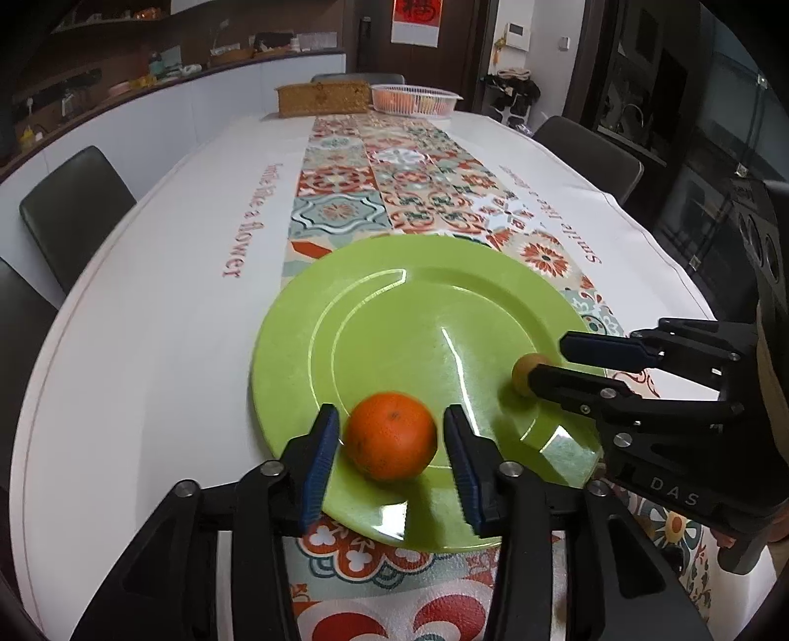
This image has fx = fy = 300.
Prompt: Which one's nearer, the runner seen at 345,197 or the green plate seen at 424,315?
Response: The green plate.

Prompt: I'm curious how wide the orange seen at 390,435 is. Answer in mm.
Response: Around 37 millimetres across.

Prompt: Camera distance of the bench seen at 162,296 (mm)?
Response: It's roughly 210 millimetres from the lens.

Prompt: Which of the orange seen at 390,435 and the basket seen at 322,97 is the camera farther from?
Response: The basket.

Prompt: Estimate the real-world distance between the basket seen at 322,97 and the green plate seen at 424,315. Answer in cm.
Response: It's about 78.2 centimetres.

